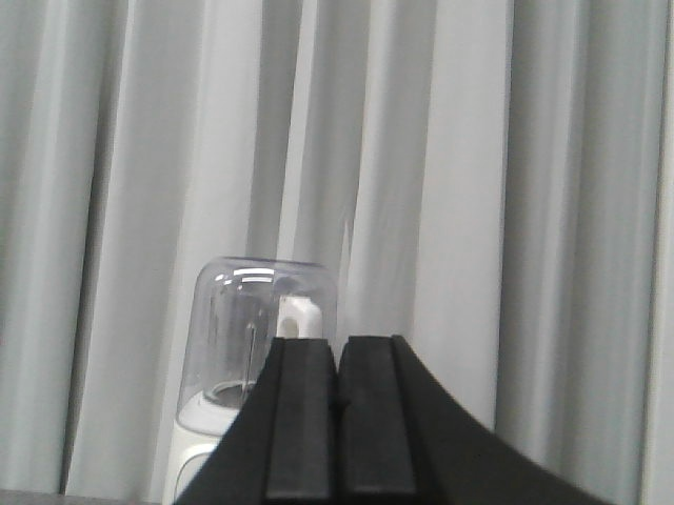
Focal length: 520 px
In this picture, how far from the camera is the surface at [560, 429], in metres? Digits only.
0.798

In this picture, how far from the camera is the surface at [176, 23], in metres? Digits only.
0.834

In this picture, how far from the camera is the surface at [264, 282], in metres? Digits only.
0.664

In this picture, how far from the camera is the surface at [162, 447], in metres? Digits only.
0.782

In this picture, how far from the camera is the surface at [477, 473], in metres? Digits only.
0.066

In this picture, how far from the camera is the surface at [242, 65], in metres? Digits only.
0.814

